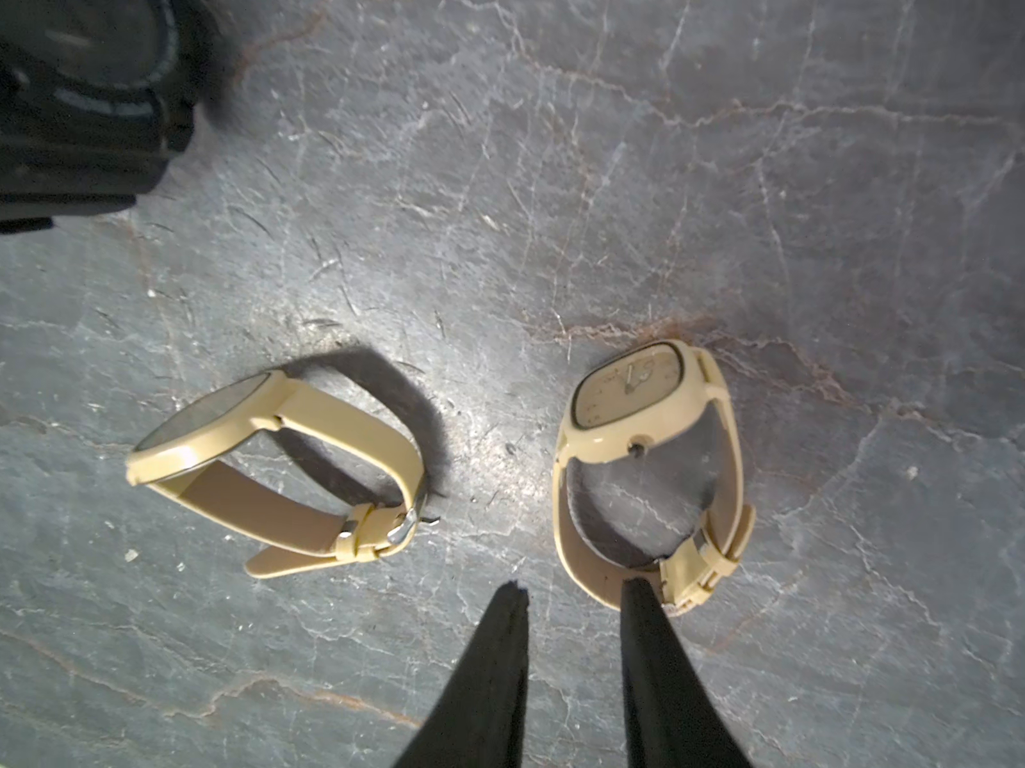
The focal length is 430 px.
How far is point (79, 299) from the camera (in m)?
0.13
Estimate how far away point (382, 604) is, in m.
0.15
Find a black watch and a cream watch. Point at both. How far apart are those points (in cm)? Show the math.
Black watch: at (81, 73), depth: about 8.5 cm
Cream watch: at (269, 401), depth: about 10.8 cm
Difference in the image plane: about 6.5 cm
Depth difference = 10.8 - 8.5 = 2.3 cm
Total distance = sqrt(difference in the image plane^2 + depth difference^2) = sqrt(6.5^2 + 2.3^2) = 6.9 cm
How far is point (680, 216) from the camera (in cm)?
10.8
